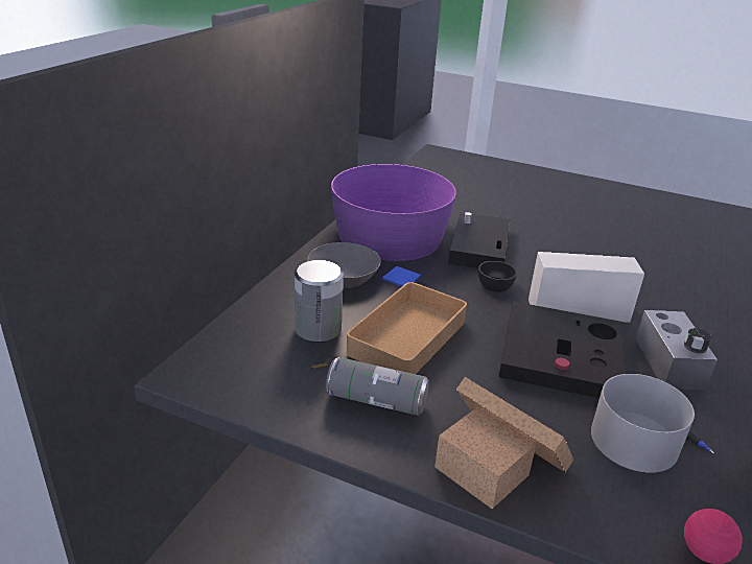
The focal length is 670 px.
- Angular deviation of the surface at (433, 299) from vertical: 0°
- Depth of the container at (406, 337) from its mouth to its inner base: 33 millimetres
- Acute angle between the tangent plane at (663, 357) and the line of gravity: 0°
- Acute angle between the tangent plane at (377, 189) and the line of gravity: 10°
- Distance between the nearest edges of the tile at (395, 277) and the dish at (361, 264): 19 millimetres
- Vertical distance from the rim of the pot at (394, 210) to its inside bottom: 105 millimetres
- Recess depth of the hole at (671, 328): 12 millimetres
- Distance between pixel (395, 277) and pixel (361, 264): 71 millimetres
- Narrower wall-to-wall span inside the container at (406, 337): 108 millimetres
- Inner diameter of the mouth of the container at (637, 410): 110 millimetres
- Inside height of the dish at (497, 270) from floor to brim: 29 millimetres
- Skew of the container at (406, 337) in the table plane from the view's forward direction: 31°
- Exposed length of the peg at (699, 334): 22 millimetres
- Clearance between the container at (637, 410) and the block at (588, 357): 20 millimetres
